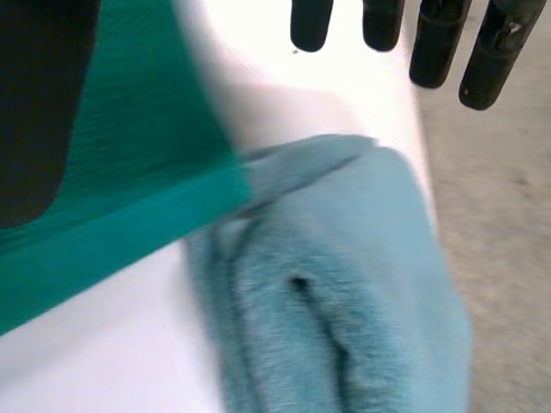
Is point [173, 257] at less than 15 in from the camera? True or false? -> true
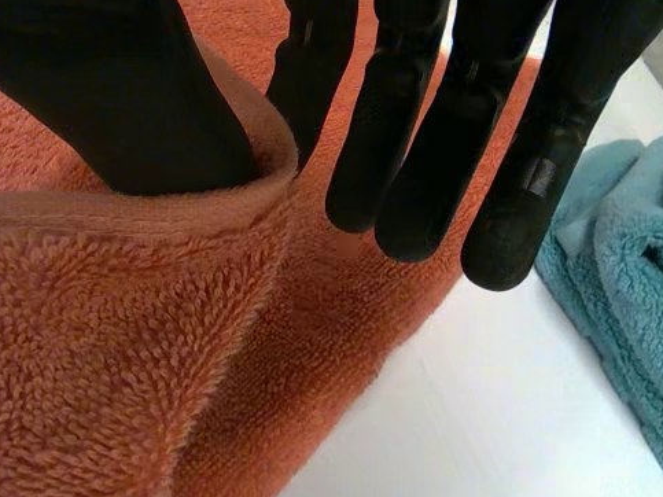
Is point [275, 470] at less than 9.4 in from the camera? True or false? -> true
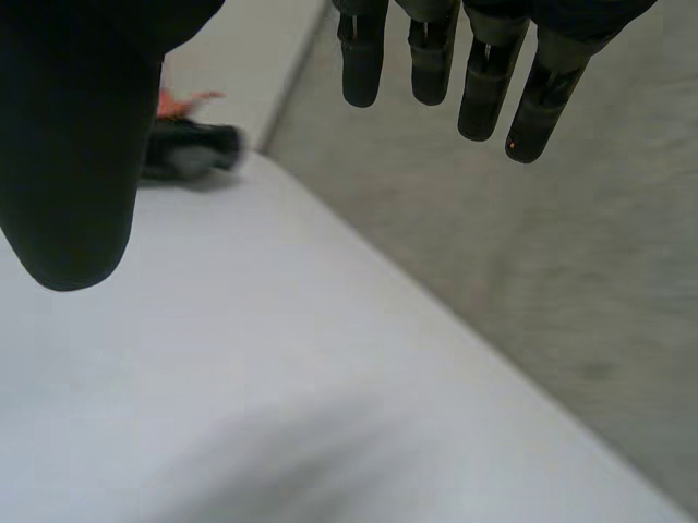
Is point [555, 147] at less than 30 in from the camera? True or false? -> true
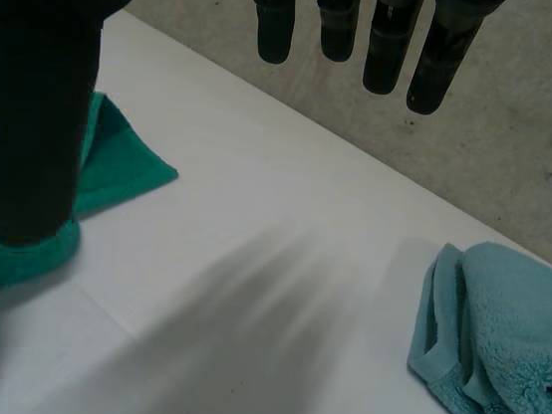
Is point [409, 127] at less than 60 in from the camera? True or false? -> true
